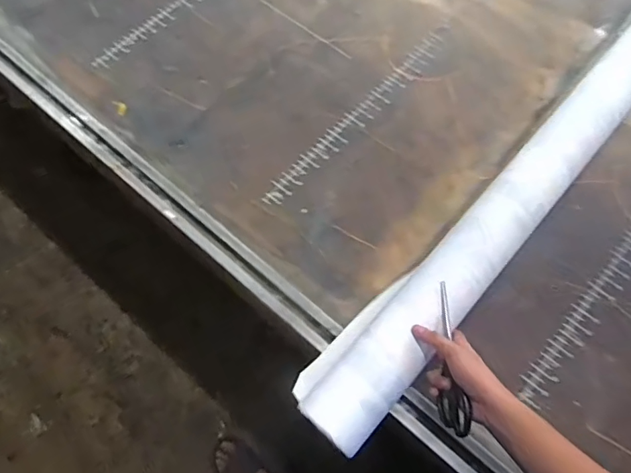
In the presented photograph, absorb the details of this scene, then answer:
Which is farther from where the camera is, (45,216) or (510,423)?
(45,216)

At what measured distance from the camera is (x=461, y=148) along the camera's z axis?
3.108 ft

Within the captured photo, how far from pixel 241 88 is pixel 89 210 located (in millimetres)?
848

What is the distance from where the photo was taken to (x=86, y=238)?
5.356 ft

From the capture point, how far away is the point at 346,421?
0.642 m

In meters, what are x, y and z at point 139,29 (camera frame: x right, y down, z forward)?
(-0.380, -0.445, 1.068)

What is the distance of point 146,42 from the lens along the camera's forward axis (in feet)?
3.442

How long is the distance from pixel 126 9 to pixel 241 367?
1006mm

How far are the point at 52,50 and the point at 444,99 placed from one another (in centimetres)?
81.6

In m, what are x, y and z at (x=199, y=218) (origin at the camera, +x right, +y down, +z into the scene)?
(-0.201, -0.032, 0.860)

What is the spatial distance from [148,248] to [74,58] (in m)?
0.669

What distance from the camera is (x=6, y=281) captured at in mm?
1730

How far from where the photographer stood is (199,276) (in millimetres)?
1508

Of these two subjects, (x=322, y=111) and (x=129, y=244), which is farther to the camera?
(x=129, y=244)

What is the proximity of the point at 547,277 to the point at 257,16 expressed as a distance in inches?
31.64

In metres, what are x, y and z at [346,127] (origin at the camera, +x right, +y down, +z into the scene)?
(0.060, -0.211, 0.960)

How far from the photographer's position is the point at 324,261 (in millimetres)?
842

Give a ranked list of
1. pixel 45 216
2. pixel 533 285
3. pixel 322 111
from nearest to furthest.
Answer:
pixel 533 285
pixel 322 111
pixel 45 216

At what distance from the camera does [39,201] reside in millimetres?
1731

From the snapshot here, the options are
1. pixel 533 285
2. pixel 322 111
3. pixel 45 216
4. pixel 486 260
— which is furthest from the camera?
pixel 45 216

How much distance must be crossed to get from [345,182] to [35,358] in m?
1.349

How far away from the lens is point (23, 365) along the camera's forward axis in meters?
1.651

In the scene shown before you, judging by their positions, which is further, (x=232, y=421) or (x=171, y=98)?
(x=232, y=421)
